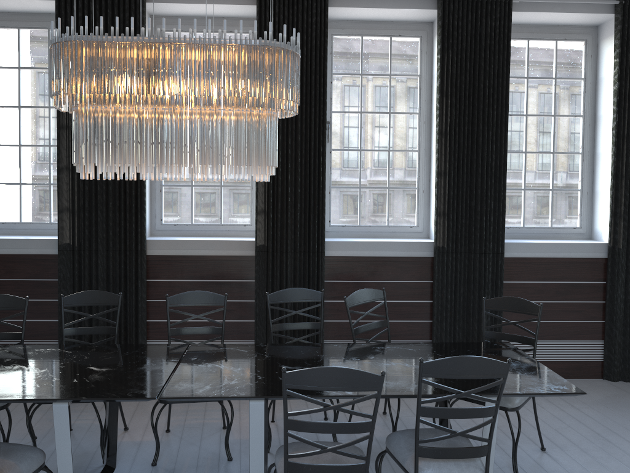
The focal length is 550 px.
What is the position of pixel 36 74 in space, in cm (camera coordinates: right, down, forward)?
(-250, -126, 490)

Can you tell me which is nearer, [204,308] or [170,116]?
[170,116]

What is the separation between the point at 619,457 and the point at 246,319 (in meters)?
2.88

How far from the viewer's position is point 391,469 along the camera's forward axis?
3.22 metres

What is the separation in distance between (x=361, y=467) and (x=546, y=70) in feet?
13.8

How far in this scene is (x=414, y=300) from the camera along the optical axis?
4754 millimetres

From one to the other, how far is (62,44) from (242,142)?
970mm

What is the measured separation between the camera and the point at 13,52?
4.89m

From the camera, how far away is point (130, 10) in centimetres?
453

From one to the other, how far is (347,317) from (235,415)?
1.28 metres

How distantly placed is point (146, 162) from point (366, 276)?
2525 millimetres

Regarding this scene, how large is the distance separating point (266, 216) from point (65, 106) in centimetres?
203

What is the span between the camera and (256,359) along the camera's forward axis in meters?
3.04

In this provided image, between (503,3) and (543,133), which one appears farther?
(543,133)

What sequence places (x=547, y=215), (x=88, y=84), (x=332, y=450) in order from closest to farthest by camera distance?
(x=332, y=450) → (x=88, y=84) → (x=547, y=215)

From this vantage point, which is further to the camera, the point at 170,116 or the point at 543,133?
the point at 543,133

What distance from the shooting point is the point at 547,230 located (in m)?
5.11

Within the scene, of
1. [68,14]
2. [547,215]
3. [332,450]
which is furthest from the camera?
[547,215]

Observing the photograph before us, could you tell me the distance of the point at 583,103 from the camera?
16.7 ft

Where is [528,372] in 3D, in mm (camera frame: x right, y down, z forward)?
(1117, 829, 2857)

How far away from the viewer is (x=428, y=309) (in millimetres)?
4762

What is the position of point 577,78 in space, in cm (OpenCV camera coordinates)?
(244, -126, 507)

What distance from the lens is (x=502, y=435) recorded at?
3.70 metres
